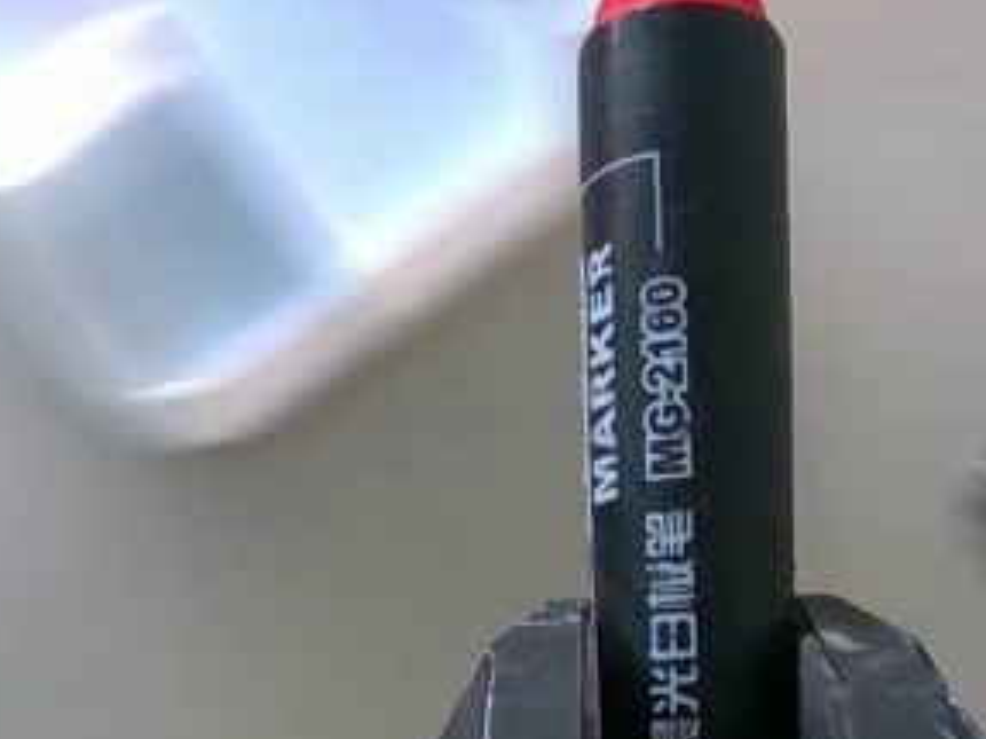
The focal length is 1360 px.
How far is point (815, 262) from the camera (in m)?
0.19
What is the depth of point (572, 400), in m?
0.19
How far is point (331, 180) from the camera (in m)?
0.19
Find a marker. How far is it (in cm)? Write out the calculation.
Location: (685, 70)
Opposite edges: (593, 591), (792, 585)
Size in the image = sqrt((792 - 593)**2 + (591 - 585)**2) = 199 px
Actual size ~ 1.7 cm
Distance = focal length * actual size / size in the image = 1360 * 1.7 / 199 = 11.6 cm
